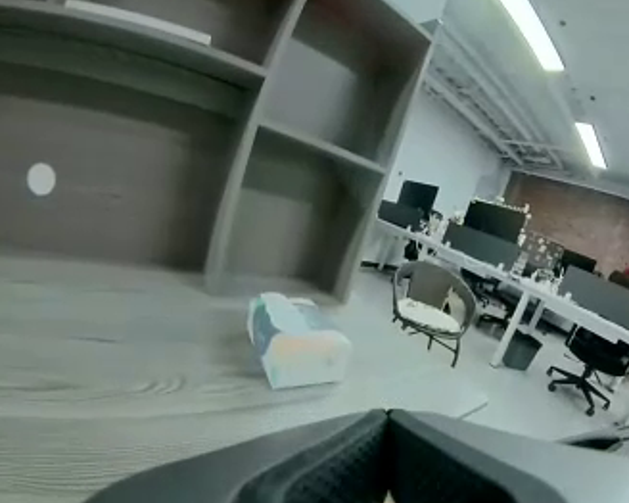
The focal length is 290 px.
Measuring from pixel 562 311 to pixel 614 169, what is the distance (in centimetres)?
341.7

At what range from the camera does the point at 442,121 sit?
3672 mm

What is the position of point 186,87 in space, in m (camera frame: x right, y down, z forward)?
(-0.209, -0.258, 0.430)

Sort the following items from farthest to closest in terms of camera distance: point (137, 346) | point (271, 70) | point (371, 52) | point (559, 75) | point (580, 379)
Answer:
1. point (559, 75)
2. point (580, 379)
3. point (371, 52)
4. point (271, 70)
5. point (137, 346)

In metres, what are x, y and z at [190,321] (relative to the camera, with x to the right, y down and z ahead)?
(-0.160, 0.086, 0.362)

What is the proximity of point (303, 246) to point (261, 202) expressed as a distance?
131 millimetres

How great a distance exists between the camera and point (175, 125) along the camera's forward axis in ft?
1.480

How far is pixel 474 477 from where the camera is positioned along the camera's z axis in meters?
0.053

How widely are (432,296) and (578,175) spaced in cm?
416.2

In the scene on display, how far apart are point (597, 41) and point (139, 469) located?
311.5cm

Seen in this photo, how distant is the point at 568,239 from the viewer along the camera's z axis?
11.323 feet

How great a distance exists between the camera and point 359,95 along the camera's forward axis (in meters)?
0.560

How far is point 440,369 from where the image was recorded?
15.24 inches

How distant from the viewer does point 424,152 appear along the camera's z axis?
3.738m

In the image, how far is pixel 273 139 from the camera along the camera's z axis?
515mm

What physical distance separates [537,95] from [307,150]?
3512 millimetres

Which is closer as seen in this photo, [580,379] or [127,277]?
[127,277]

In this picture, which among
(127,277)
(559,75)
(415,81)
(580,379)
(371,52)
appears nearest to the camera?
(127,277)

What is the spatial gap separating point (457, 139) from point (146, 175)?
175.22 inches

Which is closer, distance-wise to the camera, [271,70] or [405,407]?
[405,407]

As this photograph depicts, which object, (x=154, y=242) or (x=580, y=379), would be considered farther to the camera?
(x=580, y=379)

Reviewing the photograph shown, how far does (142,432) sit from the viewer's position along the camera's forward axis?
0.620ft

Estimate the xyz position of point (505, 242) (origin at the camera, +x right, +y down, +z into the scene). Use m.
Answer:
(1.515, -0.091, 1.992)
